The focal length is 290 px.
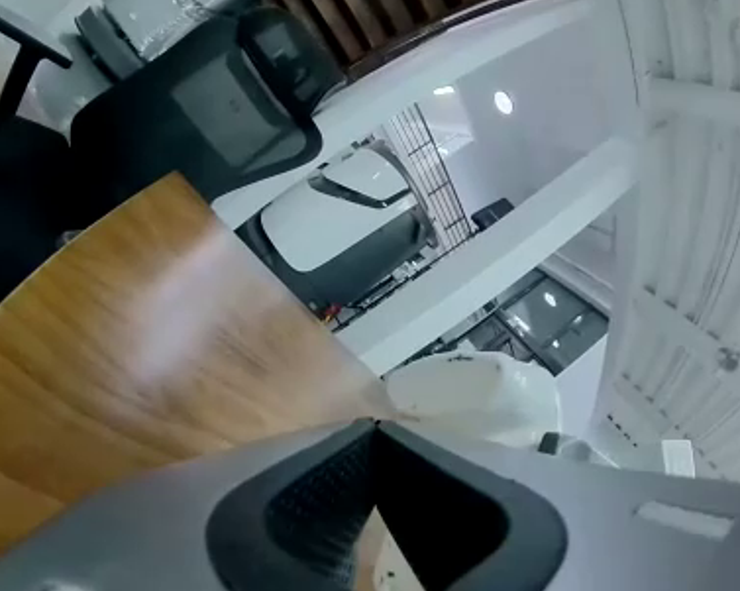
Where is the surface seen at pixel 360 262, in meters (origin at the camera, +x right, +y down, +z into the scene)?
(-0.053, -0.179, 1.567)

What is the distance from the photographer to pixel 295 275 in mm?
1487

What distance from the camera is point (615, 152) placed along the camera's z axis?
1303mm

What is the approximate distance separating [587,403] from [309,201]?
5.881 metres

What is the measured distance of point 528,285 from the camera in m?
6.633

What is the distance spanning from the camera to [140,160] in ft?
1.850

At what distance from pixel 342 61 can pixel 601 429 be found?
652.1cm

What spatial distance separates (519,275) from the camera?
1376mm

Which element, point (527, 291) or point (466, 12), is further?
point (527, 291)

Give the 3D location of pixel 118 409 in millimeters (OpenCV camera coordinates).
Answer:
(-152, 71, 144)

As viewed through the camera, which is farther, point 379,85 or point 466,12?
point 466,12

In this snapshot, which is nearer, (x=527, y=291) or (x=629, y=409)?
(x=629, y=409)

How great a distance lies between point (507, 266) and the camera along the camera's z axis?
133.5 cm

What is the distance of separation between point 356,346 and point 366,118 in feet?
3.300

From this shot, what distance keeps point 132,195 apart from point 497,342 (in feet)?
22.573

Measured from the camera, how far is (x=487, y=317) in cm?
684.4

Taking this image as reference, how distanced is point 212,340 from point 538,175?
6130mm

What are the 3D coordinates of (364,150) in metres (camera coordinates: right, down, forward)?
(-0.034, -0.799, 1.515)

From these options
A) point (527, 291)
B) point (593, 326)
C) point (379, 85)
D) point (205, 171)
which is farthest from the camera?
point (527, 291)

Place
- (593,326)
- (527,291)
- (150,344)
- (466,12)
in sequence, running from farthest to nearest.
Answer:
(527,291) > (593,326) > (466,12) > (150,344)

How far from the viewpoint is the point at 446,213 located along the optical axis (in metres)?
6.721

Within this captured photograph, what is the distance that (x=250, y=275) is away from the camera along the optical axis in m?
0.466

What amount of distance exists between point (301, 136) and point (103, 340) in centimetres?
63.3
